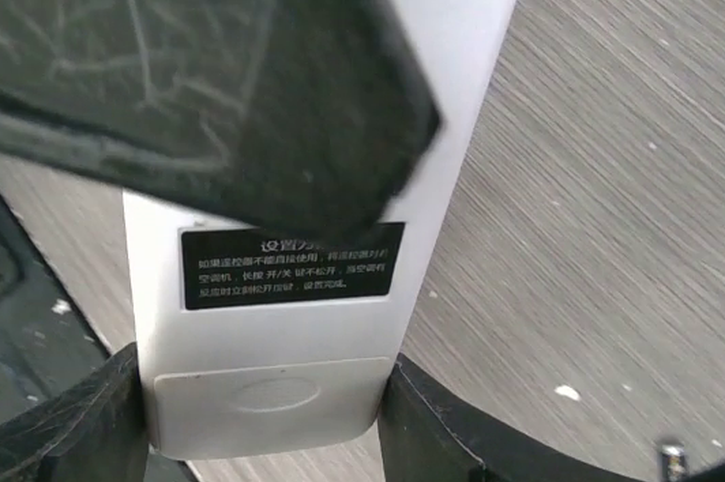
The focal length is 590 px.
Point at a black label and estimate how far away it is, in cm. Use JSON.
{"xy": [244, 267], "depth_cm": 9.9}
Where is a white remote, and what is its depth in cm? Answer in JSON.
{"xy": [273, 317], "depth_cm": 10.7}
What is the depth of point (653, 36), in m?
0.298
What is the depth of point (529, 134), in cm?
31.1
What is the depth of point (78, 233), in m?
0.383
